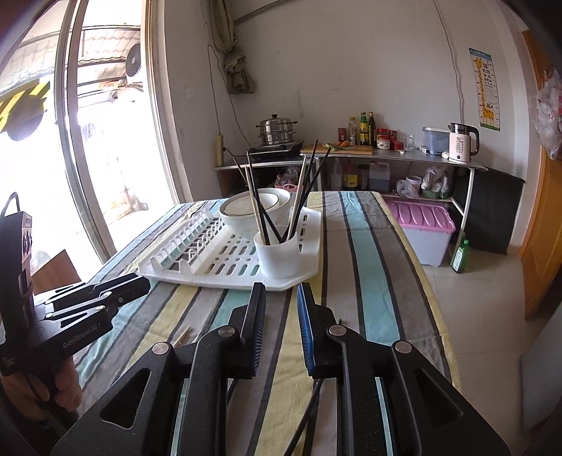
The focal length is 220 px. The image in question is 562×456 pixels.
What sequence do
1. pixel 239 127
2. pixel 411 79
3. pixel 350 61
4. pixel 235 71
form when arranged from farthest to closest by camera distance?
pixel 239 127, pixel 235 71, pixel 350 61, pixel 411 79

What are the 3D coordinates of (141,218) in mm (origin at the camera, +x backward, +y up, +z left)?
(-2779, 253, 2079)

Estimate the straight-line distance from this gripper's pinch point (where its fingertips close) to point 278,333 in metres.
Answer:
0.16

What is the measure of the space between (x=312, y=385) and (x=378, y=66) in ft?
5.96

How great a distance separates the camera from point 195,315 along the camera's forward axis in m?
0.30

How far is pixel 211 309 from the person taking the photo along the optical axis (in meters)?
0.31

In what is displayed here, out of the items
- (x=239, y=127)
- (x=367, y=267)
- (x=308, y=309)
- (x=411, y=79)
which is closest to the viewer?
(x=308, y=309)

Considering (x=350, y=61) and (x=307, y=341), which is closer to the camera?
(x=307, y=341)

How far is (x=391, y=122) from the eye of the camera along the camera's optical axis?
128.7 centimetres

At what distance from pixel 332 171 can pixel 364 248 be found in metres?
1.26

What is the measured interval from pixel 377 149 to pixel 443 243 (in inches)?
30.48

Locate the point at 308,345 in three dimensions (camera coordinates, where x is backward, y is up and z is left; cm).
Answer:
(-7.6, -4.3, -1.1)

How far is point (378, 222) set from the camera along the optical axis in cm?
46.6

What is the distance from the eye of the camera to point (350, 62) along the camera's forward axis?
3.851ft

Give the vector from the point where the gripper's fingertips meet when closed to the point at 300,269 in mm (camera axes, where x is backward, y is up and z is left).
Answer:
(-211, -18, -33)

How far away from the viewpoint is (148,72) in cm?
90.9

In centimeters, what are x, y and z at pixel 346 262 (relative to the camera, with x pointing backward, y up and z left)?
(-36.4, -4.7, -11.7)

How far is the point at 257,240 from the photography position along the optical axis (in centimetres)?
34.1

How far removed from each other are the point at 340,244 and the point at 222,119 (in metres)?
1.49

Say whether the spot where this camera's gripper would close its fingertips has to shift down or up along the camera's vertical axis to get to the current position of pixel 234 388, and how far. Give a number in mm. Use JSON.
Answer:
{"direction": "down", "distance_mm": 133}

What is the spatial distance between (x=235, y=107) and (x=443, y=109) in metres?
1.73

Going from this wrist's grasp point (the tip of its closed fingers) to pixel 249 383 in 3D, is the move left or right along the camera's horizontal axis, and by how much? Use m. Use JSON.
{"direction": "left", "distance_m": 0.034}

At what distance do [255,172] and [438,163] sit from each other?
4.117 feet

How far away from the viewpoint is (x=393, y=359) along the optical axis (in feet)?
0.20

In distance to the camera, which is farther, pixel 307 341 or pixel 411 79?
pixel 411 79

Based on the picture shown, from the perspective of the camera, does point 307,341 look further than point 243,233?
No

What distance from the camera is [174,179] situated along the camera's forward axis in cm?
128.6
